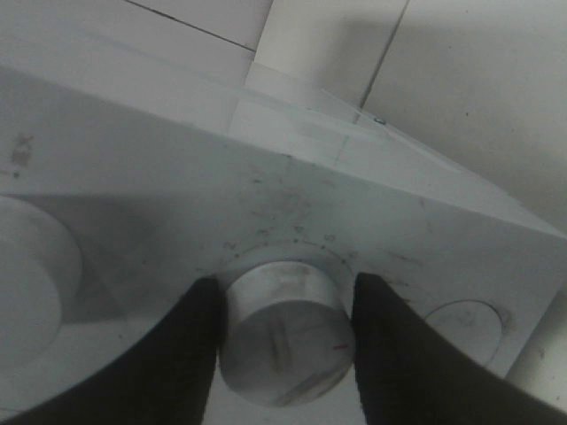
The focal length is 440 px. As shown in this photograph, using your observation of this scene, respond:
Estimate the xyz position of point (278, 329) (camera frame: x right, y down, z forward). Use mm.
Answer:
(-1, 34, 110)

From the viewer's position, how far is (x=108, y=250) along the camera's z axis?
11.2 cm

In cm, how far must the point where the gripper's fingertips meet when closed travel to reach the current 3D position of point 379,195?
4.1

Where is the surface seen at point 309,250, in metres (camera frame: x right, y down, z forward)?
(0.007, 0.016, 0.126)

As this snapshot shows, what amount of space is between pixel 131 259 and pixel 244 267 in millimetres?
30

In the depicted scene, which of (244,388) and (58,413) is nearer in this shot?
(58,413)

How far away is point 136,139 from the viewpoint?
10.5 cm

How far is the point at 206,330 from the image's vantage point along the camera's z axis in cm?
10.1

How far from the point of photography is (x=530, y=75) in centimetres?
22.6

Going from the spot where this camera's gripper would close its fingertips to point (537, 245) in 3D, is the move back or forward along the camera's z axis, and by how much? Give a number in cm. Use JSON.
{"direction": "forward", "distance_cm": 2.2}

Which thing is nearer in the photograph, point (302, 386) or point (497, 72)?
point (302, 386)

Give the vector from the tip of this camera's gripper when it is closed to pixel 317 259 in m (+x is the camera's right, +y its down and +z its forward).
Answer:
(0.010, -0.013, 0.007)

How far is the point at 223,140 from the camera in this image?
110 mm

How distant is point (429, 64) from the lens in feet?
1.067

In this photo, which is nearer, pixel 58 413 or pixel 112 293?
pixel 58 413

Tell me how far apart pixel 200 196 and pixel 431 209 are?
6.6 centimetres

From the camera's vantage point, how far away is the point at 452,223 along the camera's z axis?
0.133m

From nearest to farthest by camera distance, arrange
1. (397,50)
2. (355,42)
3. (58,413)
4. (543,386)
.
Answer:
(58,413), (543,386), (397,50), (355,42)

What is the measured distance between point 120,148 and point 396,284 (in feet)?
0.289

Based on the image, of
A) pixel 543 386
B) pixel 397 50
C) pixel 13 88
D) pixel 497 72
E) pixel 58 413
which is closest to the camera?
pixel 58 413

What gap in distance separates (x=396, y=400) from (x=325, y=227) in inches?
2.03

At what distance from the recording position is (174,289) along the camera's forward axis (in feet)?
0.395

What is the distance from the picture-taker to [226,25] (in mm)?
814

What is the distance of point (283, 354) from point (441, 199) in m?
0.065

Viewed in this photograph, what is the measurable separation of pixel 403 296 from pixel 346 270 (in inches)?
0.86

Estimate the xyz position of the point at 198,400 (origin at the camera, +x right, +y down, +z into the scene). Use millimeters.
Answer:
(-18, 45, 97)

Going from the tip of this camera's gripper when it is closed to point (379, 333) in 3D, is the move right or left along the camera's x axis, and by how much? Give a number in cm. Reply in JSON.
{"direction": "right", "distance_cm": 2.0}
